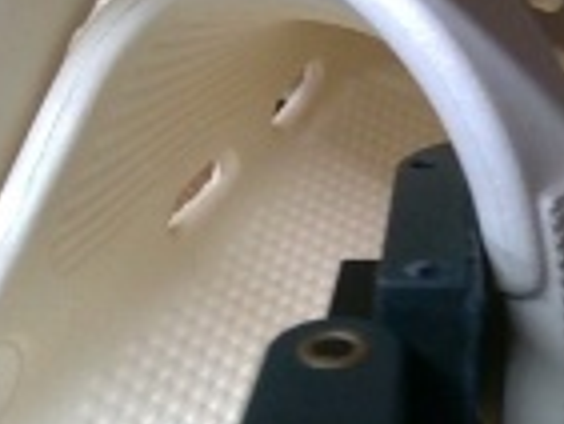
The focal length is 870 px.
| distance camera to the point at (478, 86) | 0.081 meters |
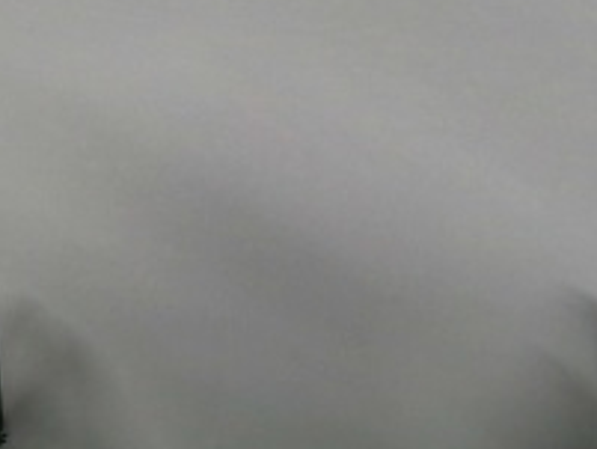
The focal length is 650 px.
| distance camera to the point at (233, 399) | 0.111 meters |
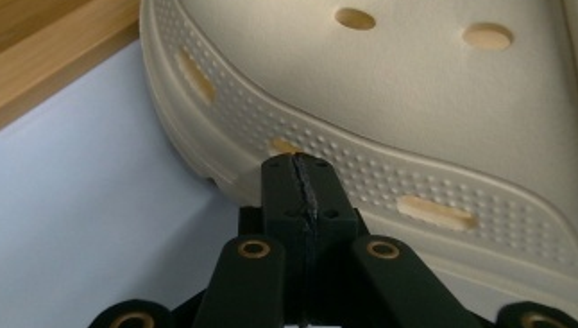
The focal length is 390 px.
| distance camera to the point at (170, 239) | 0.125 meters |
